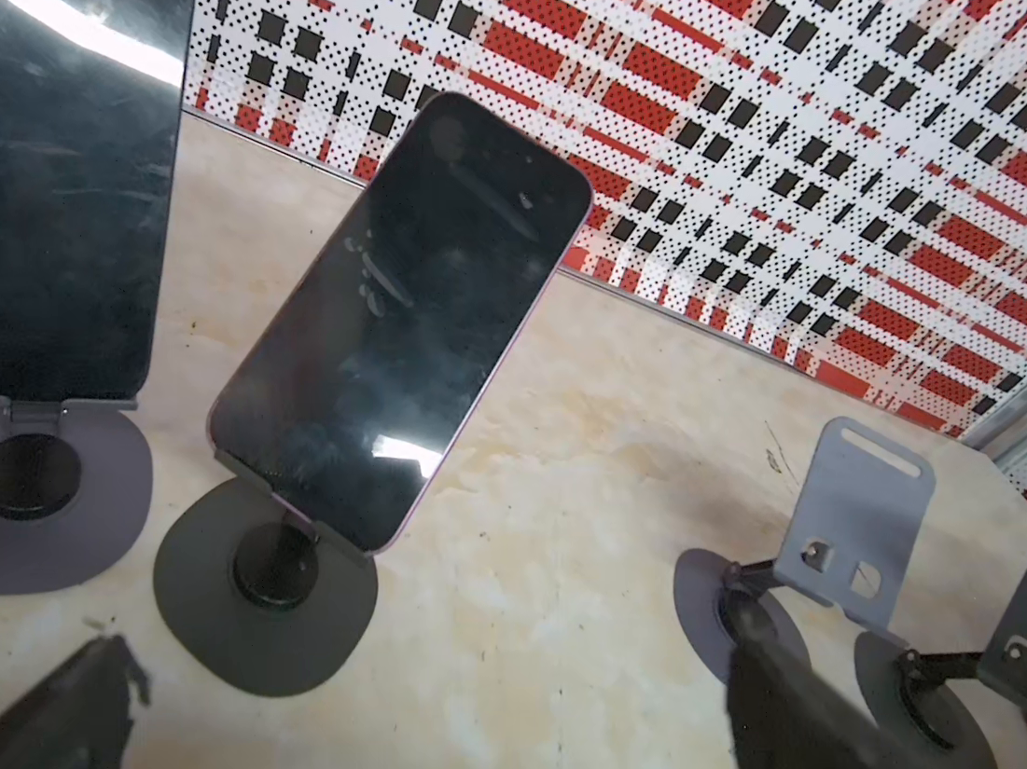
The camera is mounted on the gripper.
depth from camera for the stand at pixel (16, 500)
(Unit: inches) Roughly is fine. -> about 9 in
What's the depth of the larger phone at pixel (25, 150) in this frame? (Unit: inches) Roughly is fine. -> about 7 in
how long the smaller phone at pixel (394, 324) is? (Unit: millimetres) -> about 145 mm
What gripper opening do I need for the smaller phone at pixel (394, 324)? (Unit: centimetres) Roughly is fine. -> about 7 cm
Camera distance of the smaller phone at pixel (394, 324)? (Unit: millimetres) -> about 213 mm
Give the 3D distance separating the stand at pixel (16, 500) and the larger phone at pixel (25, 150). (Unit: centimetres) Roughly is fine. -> about 12 cm
